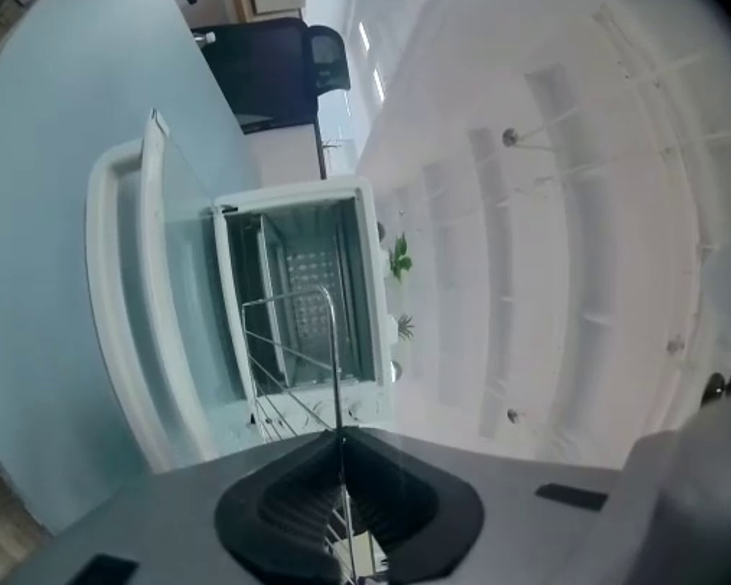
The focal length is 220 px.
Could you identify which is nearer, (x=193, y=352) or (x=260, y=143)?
(x=193, y=352)

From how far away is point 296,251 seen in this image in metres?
0.54

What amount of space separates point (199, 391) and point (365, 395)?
0.26 m

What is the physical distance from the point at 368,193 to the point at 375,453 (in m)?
0.34

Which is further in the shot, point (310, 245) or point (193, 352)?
point (310, 245)

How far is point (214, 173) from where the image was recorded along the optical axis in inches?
12.78

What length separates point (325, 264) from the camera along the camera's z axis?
1.836 feet

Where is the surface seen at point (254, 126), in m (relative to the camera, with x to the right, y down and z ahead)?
(-0.408, -0.671, 0.695)

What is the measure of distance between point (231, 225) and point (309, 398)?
0.32m

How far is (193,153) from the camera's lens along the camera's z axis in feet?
0.82

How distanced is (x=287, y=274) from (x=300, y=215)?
20.4cm

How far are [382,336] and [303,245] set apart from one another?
33.6 cm

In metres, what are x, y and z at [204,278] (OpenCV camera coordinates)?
(-0.237, -0.026, 0.273)

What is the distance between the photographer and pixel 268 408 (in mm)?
317

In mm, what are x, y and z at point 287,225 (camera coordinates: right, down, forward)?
(-157, -141, 426)

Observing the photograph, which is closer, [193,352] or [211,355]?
[193,352]

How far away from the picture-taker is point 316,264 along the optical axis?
21.84 inches

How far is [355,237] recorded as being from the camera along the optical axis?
0.35 m

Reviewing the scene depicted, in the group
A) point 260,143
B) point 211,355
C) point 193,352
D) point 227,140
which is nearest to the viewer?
point 193,352

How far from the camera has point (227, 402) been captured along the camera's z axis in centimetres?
27.7

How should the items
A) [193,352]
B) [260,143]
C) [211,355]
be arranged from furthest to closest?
1. [260,143]
2. [211,355]
3. [193,352]

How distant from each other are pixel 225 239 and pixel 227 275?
2.27 inches

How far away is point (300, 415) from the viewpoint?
0.32 meters
